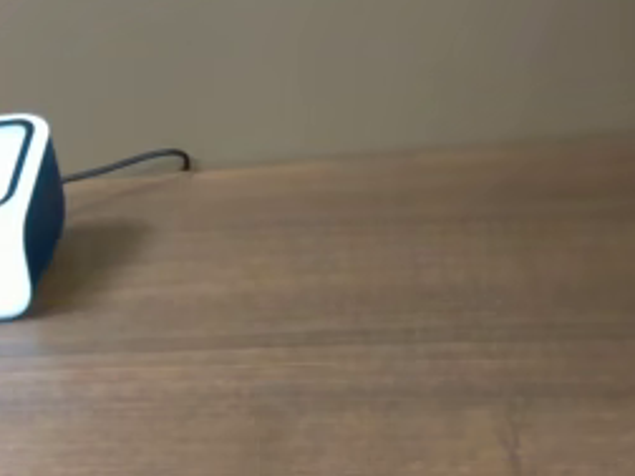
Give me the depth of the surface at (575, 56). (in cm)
roughly 60.4 centimetres
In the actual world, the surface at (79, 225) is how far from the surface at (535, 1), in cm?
roughly 36.3 centimetres
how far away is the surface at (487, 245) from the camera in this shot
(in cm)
roughly 50.6 centimetres
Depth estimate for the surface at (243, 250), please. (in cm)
roughly 52.7 centimetres
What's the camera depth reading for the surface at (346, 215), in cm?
roughly 55.6 centimetres
